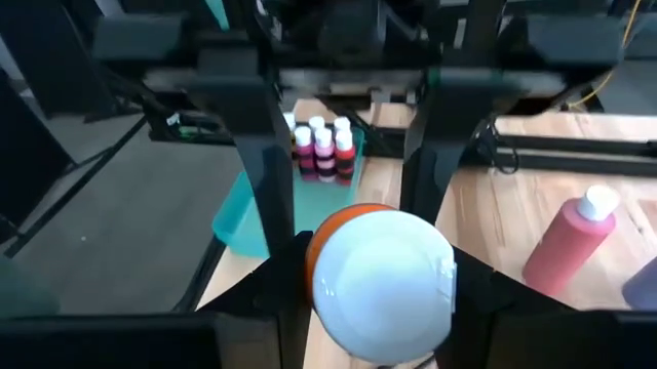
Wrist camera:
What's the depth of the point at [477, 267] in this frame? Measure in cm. Estimated at 7.7 centimetres.
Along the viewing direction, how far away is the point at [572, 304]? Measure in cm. Looks like 41.8 centimetres.
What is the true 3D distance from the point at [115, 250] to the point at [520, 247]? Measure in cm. approx 172.6 centimetres
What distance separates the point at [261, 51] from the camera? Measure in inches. 4.8 inches from the camera.
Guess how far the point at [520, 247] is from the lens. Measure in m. Around 0.481 metres.
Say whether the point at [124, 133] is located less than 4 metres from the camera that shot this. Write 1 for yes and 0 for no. 1
